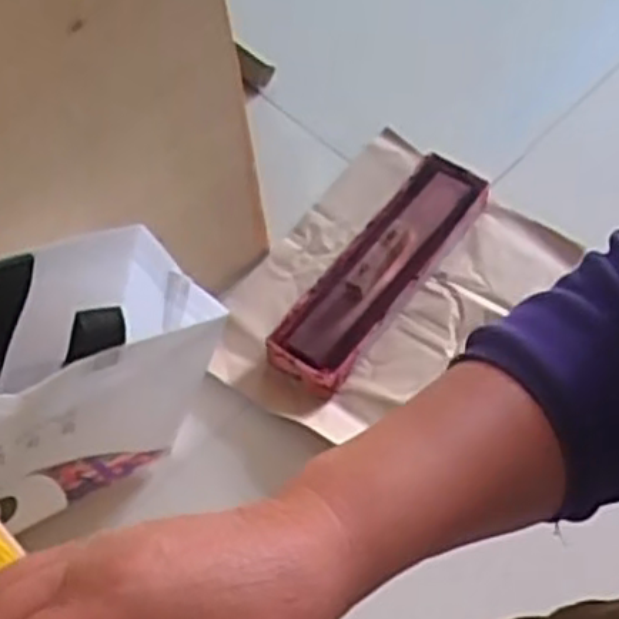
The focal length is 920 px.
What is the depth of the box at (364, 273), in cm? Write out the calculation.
Opposite edges: (461, 166), (292, 377)
Real size ≈ 27.8 cm
Size in pixels = √((461 − 292)² + (377 − 166)²) = 270 px
Depth = focal length × real size / size in pixels = 920 × 27.8 / 270 = 94.7 cm
